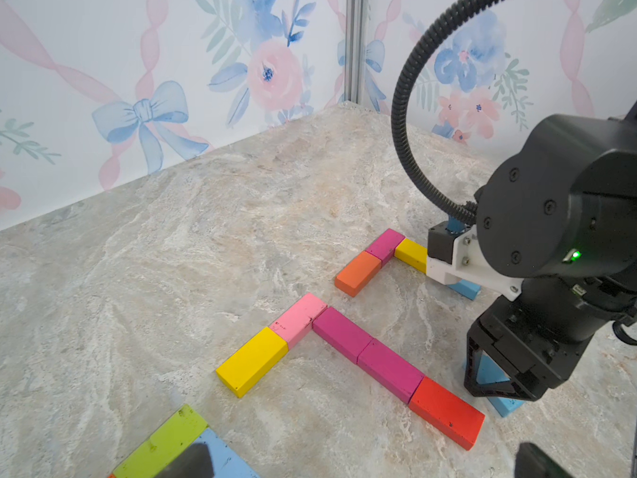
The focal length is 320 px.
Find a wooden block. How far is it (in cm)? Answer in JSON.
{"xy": [252, 361], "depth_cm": 29.7}
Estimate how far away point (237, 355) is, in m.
0.300
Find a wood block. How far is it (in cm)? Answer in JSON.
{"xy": [435, 402], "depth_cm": 28.3}
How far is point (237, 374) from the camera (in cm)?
28.8
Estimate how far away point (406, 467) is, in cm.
26.1
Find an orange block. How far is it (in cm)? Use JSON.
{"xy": [363, 268], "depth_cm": 39.1}
